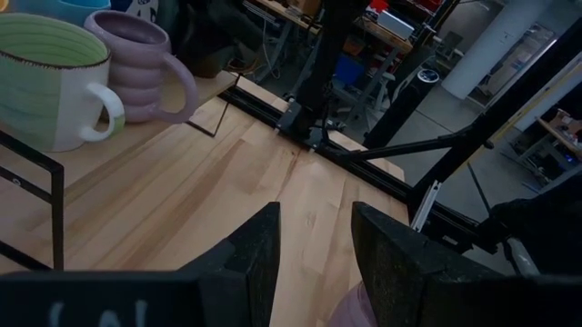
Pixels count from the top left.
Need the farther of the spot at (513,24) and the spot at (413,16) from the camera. The spot at (513,24).
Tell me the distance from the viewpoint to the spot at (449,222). 0.81 m.
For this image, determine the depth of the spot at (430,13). 3.46 m.
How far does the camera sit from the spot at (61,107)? 0.24 m.
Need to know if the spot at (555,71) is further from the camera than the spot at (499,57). No.
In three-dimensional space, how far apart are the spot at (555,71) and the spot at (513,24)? 5.45 m.
